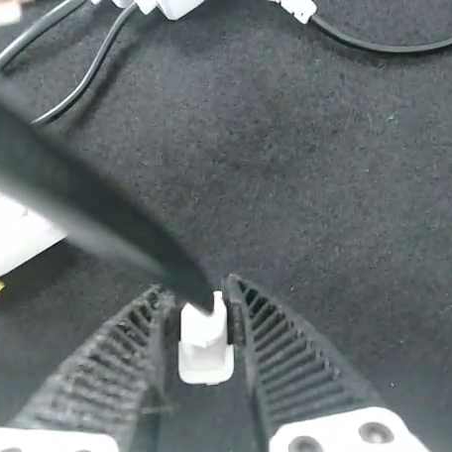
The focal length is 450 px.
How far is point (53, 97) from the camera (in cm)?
19.4
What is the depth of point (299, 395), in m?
0.087
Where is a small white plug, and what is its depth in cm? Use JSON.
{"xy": [203, 351], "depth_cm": 11.9}
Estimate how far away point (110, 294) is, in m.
0.176
